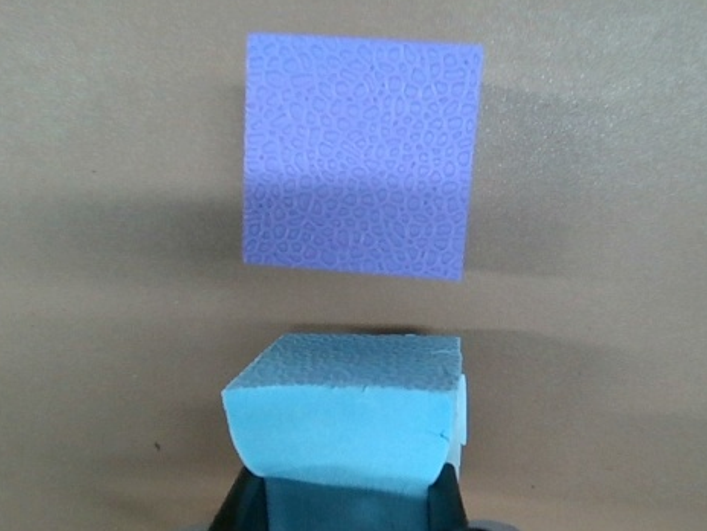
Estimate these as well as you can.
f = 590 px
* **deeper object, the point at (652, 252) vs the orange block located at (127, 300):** no orange block in this image
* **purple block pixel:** (363, 153)
